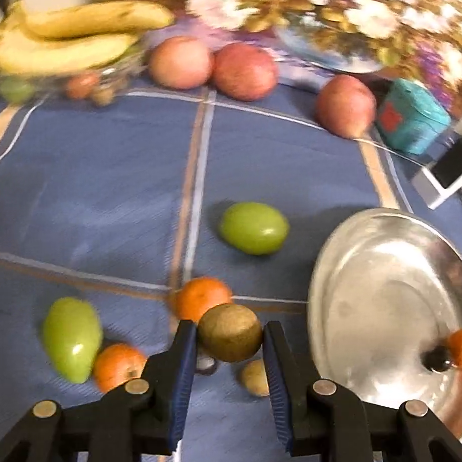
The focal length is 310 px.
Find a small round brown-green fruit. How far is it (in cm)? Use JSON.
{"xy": [230, 330], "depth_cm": 11.4}
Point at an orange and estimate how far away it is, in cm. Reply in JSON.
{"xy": [199, 294], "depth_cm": 18.9}
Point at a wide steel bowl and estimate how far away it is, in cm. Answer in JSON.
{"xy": [392, 287], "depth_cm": 25.7}
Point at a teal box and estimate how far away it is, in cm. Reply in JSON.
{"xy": [411, 117], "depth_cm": 32.0}
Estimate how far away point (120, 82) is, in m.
0.284
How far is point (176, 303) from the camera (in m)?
0.196
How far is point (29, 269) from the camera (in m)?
0.195
